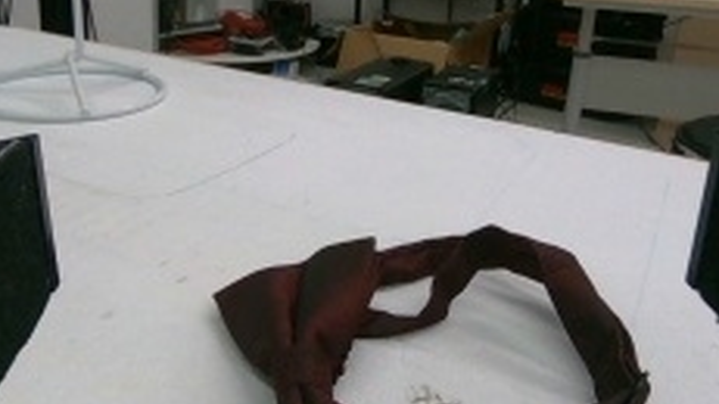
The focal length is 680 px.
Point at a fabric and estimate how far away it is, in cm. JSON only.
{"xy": [297, 312], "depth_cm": 20.9}
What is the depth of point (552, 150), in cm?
40.3
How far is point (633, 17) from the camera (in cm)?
247.6
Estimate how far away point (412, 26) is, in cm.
316.6
